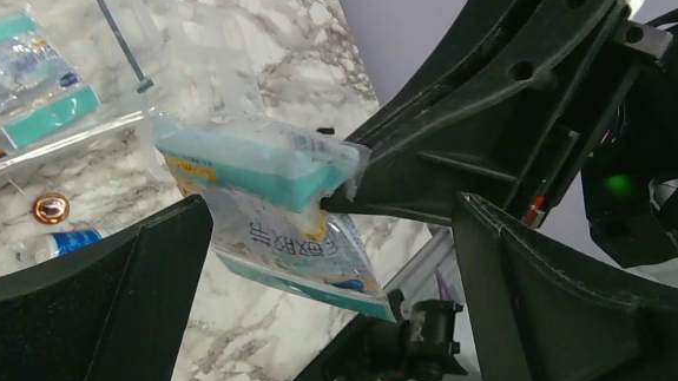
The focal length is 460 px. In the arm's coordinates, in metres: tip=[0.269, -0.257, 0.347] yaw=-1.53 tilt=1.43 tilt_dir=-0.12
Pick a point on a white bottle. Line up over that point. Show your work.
White bottle: at (37, 250)
Where the gripper would land: (329, 202)
Offset right in the picture ≈ 0.005 m, ignoring height (the point only appears left of the landing spot because of the viewpoint)
Offset up in the picture ≈ 0.040 m, ignoring height (the point only appears below the landing spot because of the viewpoint)
Picture right, in the arm's axes = (cos(yaw), sin(yaw)) = (cos(-1.53), sin(-1.53)) = (0.041, -0.999)
Picture up, in the arm's axes = (-sin(yaw), cos(yaw)) = (0.999, 0.041)
Move = offset right · picture right + offset up · picture up = 0.005 · (0.041, -0.999) + 0.040 · (0.999, 0.041) = (0.040, -0.003) m
Target = tip + move = (0.269, -0.257) + (0.040, -0.003) = (0.309, -0.260) m
Distance to move = √(0.040² + (-0.003)²) = 0.040 m
Lined up before moving (within 0.02 m)? 0.040 ≥ 0.02, so no
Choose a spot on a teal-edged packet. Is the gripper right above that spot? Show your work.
Teal-edged packet: at (30, 91)
Where the gripper would land: (329, 202)
Offset right in the picture ≈ -0.040 m
Offset up in the picture ≈ 0.156 m
Picture right, in the arm's axes = (cos(yaw), sin(yaw)) = (cos(-1.53), sin(-1.53)) = (0.041, -0.999)
Picture up, in the arm's axes = (-sin(yaw), cos(yaw)) = (0.999, 0.041)
Move = offset right · picture right + offset up · picture up = -0.040 · (0.041, -0.999) + 0.156 · (0.999, 0.041) = (0.154, 0.046) m
Target = tip + move = (0.269, -0.257) + (0.154, 0.046) = (0.423, -0.211) m
Distance to move = √(0.154² + 0.046²) = 0.161 m
Lined up (within 0.02 m)? 0.161 ≥ 0.02, so no
